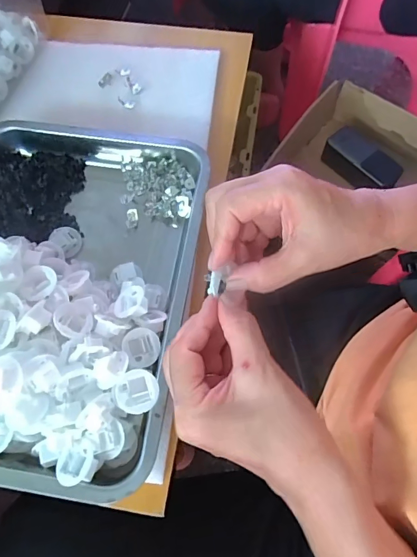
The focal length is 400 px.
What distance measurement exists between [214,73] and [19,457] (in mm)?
509

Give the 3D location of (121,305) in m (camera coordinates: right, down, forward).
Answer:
(-0.084, 0.026, 0.385)

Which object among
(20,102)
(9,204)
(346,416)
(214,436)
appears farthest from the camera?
(20,102)

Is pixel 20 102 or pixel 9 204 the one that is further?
pixel 20 102

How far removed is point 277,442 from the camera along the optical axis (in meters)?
0.231

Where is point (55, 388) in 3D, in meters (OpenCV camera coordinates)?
(-0.125, 0.090, 0.330)

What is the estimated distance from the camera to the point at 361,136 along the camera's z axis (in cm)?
72.3

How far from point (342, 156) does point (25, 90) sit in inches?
20.38

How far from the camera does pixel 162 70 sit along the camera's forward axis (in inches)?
21.76

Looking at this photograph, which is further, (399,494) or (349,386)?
(349,386)

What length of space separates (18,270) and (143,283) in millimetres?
118

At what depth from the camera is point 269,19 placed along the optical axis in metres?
0.881

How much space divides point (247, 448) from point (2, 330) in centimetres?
23.2

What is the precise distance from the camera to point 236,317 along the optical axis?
10.02 inches

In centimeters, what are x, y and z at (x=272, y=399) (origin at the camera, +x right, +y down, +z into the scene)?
(3.8, 7.1, 23.6)

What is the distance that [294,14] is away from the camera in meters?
0.879

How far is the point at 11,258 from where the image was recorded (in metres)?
0.380

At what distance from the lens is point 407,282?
0.352 meters

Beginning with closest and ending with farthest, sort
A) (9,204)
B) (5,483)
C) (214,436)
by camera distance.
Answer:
(214,436) < (5,483) < (9,204)

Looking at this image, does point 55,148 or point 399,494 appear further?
point 55,148

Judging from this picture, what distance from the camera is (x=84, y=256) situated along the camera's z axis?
1.447 feet

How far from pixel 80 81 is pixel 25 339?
383 mm

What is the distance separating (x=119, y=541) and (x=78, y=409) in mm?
151
